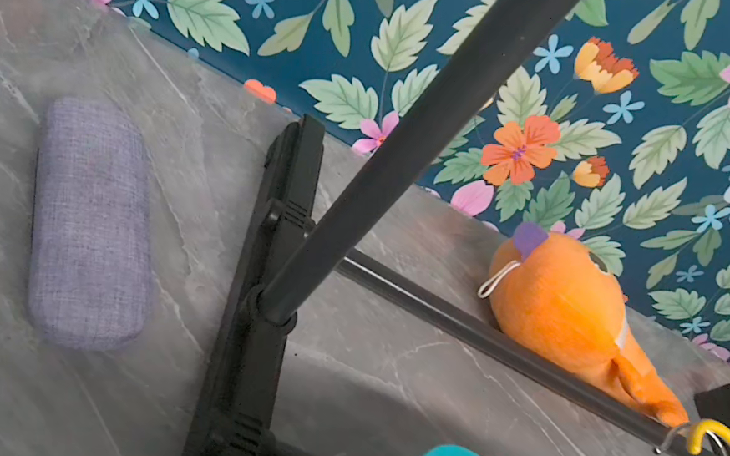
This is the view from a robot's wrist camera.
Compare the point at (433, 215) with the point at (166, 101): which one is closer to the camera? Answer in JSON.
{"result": "point at (166, 101)"}
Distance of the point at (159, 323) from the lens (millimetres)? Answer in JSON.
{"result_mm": 322}
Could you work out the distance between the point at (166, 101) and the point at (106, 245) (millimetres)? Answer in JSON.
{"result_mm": 177}
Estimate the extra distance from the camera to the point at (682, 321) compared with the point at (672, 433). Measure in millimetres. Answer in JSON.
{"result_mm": 244}
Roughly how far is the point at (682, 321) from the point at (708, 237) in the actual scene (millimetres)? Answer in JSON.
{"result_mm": 152}
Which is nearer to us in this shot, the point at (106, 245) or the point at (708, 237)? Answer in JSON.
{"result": "point at (106, 245)"}
